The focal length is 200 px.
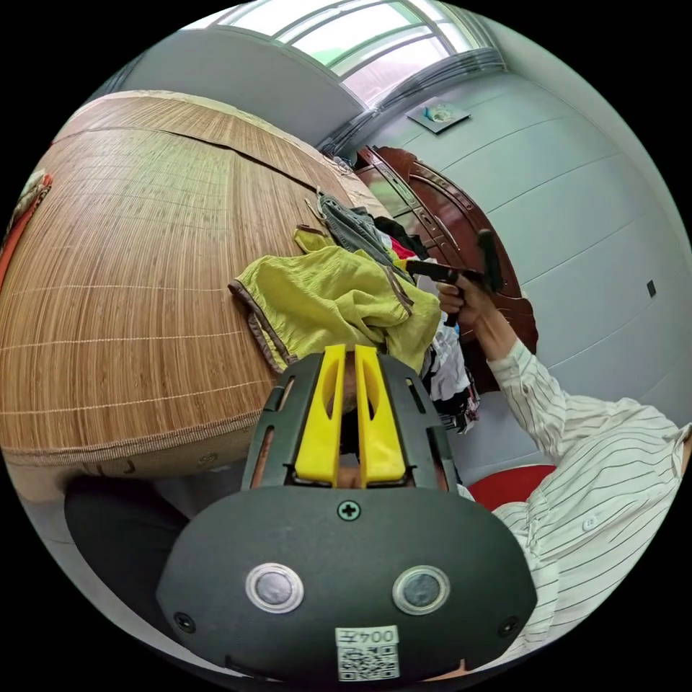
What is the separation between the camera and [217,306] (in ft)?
0.827

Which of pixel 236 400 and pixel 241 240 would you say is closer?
pixel 236 400

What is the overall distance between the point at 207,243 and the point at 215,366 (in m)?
0.222

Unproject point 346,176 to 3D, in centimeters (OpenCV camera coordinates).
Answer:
(-1.1, -144.9, 131.2)

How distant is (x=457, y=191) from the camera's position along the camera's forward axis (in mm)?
1205

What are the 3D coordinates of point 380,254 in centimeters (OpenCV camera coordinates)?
(10.4, -31.3, 60.4)

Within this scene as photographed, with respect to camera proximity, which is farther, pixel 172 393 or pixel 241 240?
pixel 241 240

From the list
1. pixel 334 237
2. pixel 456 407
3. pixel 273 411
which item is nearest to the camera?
pixel 273 411

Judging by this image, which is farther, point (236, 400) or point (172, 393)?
point (236, 400)

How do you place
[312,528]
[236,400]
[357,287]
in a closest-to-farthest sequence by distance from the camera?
[312,528] < [236,400] < [357,287]

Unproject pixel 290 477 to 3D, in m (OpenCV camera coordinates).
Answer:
(-0.019, 0.043, 0.061)

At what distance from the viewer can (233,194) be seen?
0.352m

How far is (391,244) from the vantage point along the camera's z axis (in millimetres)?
845

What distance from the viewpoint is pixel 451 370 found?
2.888 feet

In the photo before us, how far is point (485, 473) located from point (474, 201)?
221.4cm

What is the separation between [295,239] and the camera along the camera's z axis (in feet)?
1.515

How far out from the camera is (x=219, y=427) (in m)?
0.197

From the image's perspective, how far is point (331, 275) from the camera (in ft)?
1.283

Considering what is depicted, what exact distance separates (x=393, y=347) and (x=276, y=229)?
409 millimetres

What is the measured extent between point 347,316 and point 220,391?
26.1 centimetres

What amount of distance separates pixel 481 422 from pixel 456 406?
61.7 cm

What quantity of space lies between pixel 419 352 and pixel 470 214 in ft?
4.679

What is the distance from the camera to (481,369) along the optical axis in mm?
1162
